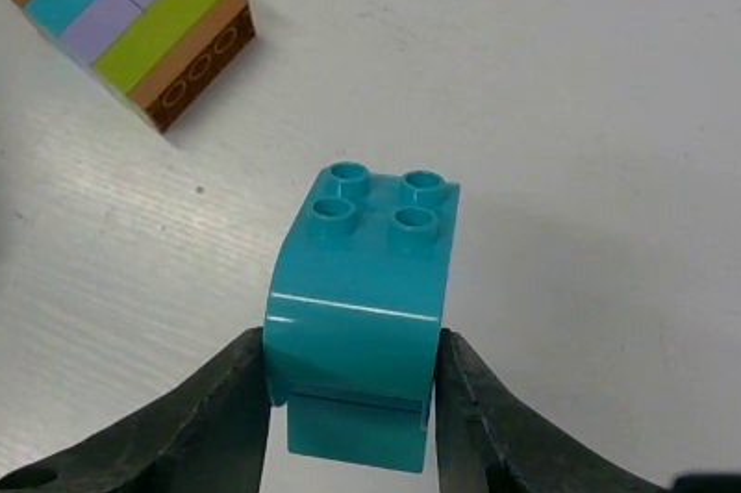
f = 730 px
[INFO] the teal brick longest visible dimension: 66 mm
[INFO] camera-nearest of the teal brick and the white counter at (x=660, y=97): the teal brick
[INFO] width of the teal brick: 32 mm
